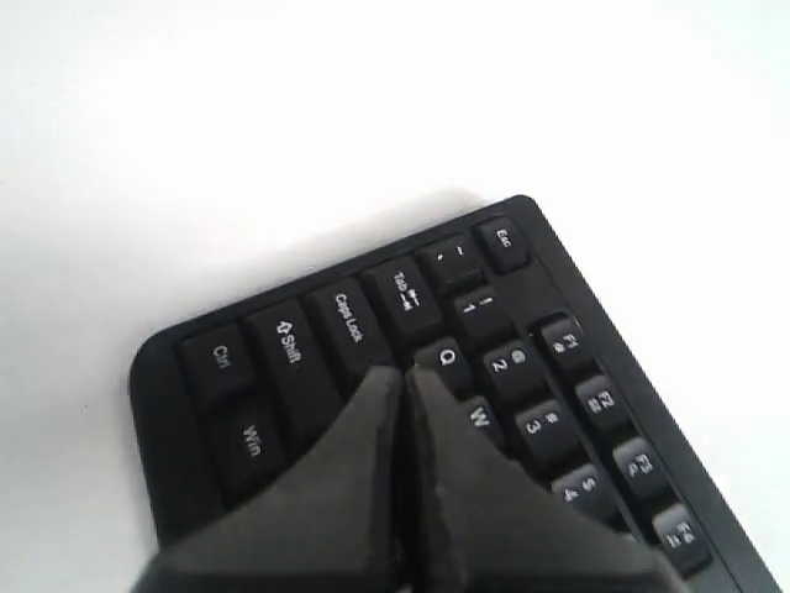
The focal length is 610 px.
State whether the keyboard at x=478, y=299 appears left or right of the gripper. right
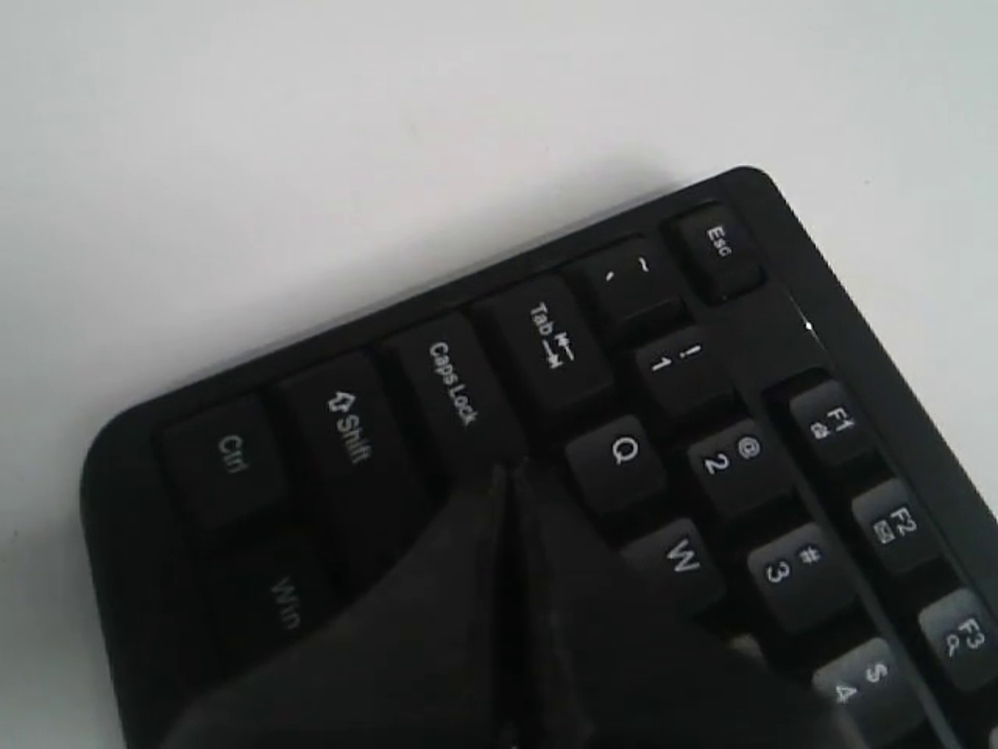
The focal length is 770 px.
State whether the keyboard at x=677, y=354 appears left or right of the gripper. right
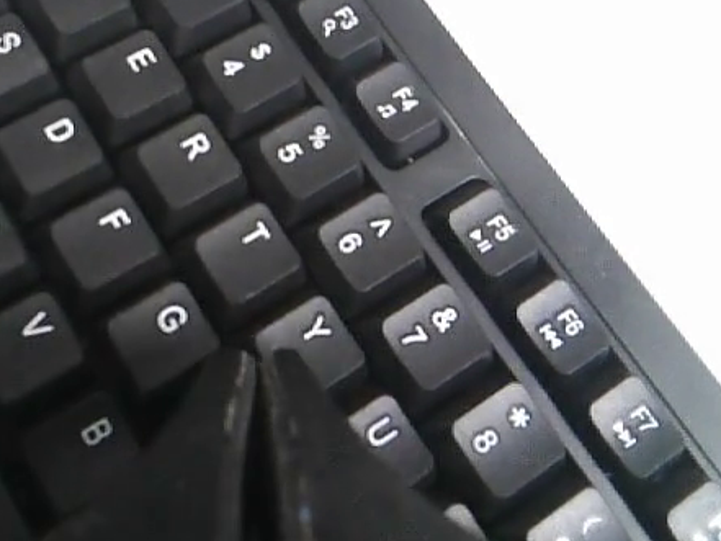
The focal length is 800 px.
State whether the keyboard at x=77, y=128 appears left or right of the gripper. left
